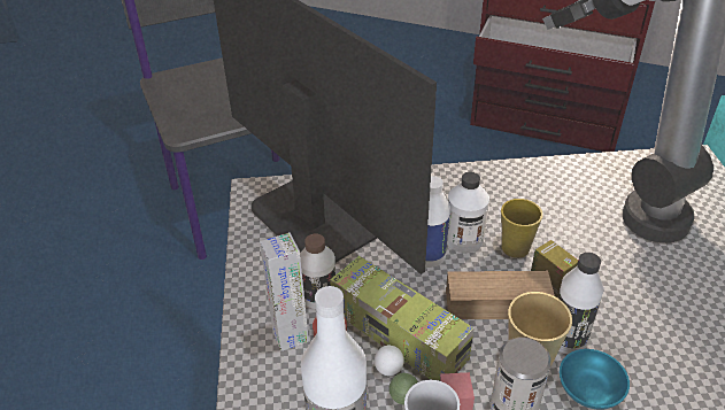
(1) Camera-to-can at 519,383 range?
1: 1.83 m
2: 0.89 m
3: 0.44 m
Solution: 2
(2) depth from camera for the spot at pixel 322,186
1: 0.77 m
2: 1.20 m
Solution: 2
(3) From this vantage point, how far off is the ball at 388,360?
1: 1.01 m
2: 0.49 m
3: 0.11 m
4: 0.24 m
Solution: 1
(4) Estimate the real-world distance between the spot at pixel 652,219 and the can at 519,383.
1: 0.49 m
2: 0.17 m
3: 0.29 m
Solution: 1
